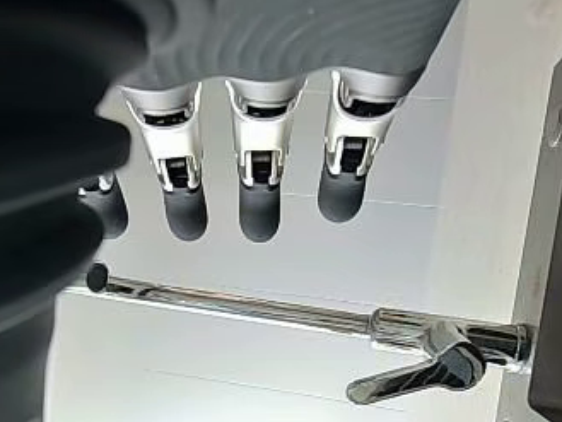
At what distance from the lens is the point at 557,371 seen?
468 mm

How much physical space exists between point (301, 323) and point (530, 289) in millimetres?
210

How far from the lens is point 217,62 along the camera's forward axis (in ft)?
0.35

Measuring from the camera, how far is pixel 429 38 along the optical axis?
0.11 meters

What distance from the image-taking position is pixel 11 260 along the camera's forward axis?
6.0cm

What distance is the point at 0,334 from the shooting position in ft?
0.19

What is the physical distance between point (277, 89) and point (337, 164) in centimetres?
4.7

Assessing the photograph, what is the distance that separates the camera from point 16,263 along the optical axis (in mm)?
60

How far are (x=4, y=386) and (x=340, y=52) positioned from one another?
84 mm

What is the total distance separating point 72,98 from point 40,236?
1.7 centimetres

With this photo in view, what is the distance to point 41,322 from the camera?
6.6 centimetres

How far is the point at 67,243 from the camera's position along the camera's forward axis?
6.8 centimetres

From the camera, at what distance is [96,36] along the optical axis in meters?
0.06

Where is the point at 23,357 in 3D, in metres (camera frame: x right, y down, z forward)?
(-0.032, 0.018, 0.063)

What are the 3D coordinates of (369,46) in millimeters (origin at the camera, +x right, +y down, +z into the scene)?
(17, -31, 110)

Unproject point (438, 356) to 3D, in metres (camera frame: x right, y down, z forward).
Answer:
(0.132, 0.123, 0.453)
